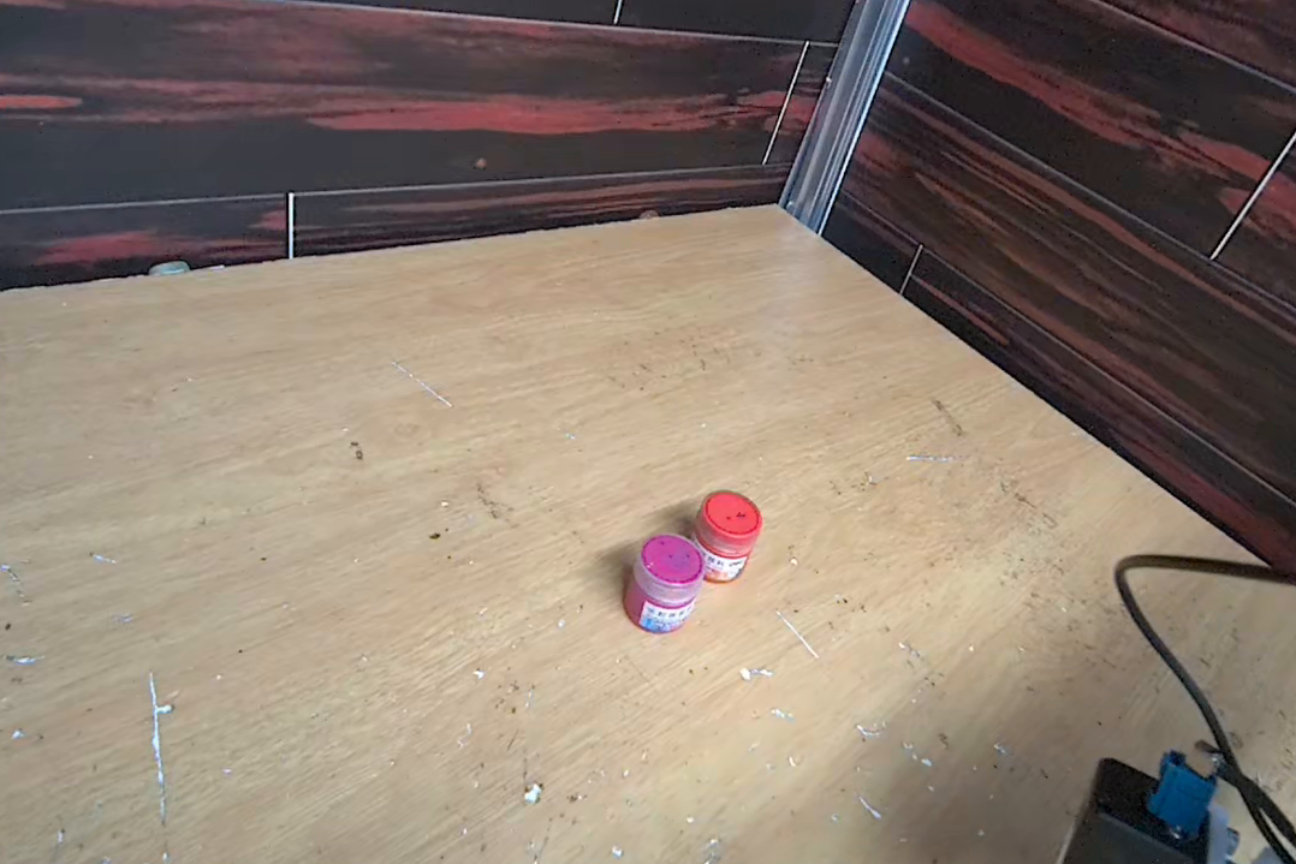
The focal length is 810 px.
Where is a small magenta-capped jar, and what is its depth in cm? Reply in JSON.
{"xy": [664, 576], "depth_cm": 36.9}
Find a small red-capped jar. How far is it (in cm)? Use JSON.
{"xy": [727, 525], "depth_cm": 40.7}
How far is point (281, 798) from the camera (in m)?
0.288
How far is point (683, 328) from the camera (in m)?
0.599
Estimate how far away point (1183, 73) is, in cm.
58.6
